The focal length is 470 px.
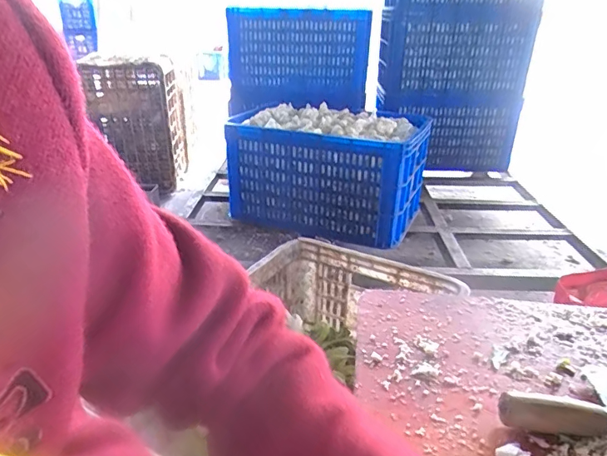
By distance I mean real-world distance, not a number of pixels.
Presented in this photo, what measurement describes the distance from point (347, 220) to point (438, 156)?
2.431ft

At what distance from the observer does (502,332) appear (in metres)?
0.537

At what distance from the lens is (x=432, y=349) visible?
1.661 ft

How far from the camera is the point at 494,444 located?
394mm

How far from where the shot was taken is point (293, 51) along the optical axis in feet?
5.431

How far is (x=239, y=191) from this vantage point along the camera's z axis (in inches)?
52.03

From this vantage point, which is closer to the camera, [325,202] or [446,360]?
[446,360]

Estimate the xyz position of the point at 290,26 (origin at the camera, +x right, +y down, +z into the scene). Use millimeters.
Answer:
(-45, -702, 1648)

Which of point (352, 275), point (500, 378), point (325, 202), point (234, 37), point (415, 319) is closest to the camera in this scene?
point (500, 378)

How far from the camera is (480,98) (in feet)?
5.838

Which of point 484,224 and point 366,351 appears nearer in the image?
point 366,351

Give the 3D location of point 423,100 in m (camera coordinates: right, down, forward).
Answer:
(0.451, -0.479, 1.776)

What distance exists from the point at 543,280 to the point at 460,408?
714 millimetres

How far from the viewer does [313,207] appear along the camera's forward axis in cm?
124.4

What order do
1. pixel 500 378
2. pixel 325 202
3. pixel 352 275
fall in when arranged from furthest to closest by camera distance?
pixel 325 202, pixel 352 275, pixel 500 378

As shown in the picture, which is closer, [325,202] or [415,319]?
[415,319]

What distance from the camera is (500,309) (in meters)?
0.581

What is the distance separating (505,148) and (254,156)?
114.8 cm

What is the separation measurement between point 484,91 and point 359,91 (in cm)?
55.2

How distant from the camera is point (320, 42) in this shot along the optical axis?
166.6 centimetres

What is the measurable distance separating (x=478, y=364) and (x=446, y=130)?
1411 mm

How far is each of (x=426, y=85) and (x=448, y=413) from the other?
1.539m

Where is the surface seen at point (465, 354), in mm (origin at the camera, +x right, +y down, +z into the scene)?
(171, 134, 502)
